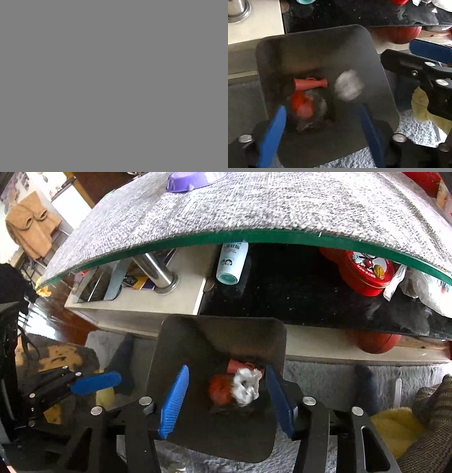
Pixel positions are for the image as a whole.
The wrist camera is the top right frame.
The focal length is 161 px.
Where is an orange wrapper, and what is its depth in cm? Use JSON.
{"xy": [302, 104], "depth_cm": 20.9}
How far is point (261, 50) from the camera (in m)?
0.218
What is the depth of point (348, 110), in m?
0.221
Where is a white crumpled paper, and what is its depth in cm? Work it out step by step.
Position in the image: (347, 85)
Edges: (341, 74), (355, 99)
Size in pixels = √((355 − 341)² + (99 − 74)²) = 29 px
Physical size ≈ 4.2 cm
Distance from the camera = focal length × physical size ÷ size in pixels = 161 × 4.2 ÷ 29 = 23.3 cm
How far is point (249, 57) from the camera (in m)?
0.280
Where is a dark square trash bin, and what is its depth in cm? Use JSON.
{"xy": [270, 65], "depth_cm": 21.4}
